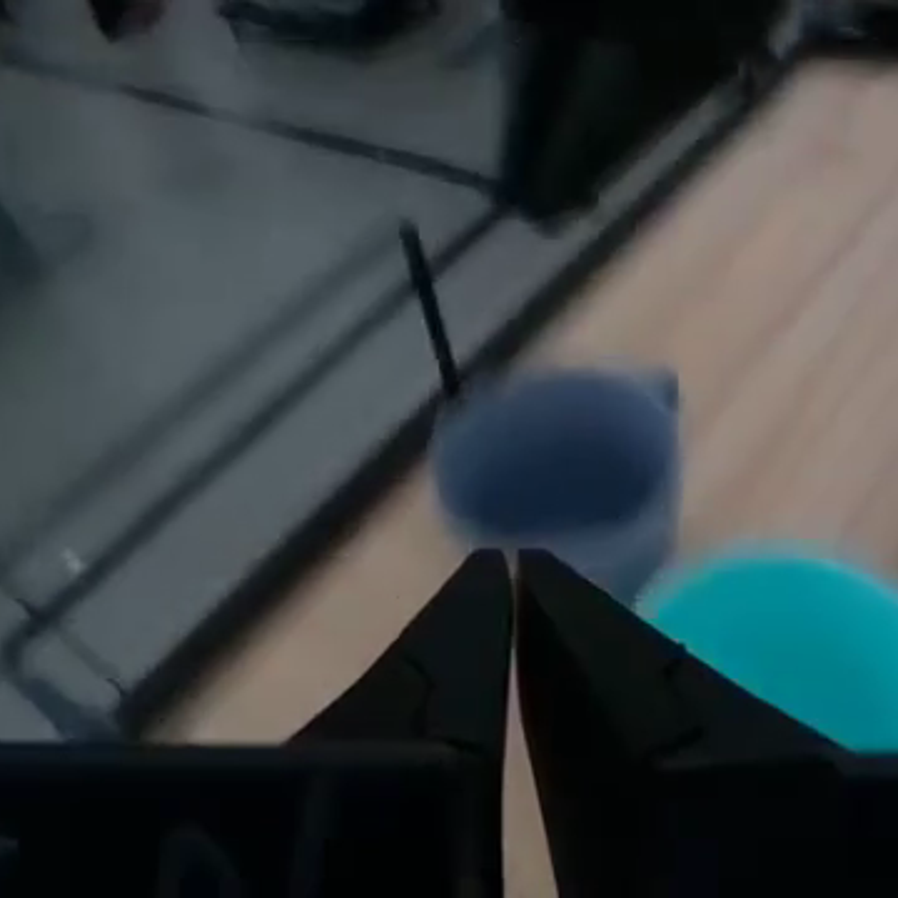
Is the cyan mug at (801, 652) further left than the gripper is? No.
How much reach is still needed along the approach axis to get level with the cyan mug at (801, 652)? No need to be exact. Around 12 centimeters.
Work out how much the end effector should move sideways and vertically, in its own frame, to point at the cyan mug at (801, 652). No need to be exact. 10 centimeters to the right; 9 centimeters down.
